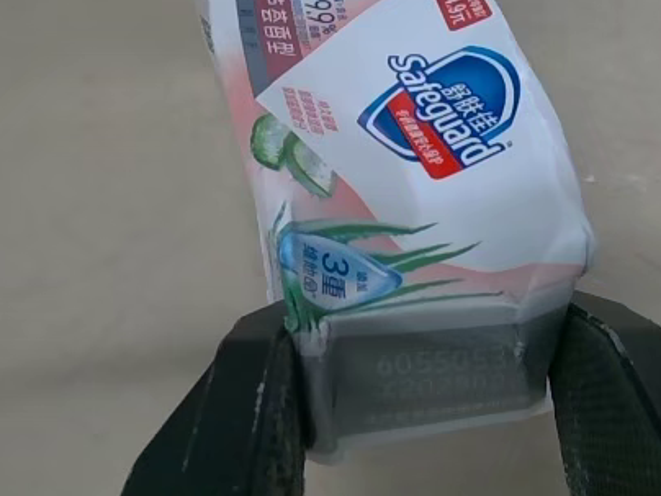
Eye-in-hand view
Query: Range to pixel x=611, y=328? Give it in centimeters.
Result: I'd say 7.9 centimeters.
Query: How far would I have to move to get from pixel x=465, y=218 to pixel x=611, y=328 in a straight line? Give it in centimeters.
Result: That's roughly 2.6 centimeters.
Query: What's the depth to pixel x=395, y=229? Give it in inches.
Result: It's 3.7 inches away.
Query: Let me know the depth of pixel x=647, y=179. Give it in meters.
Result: Maybe 0.167 meters.
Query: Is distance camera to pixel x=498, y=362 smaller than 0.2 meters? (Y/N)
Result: Y
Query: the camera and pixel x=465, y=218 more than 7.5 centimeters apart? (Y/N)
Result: Y
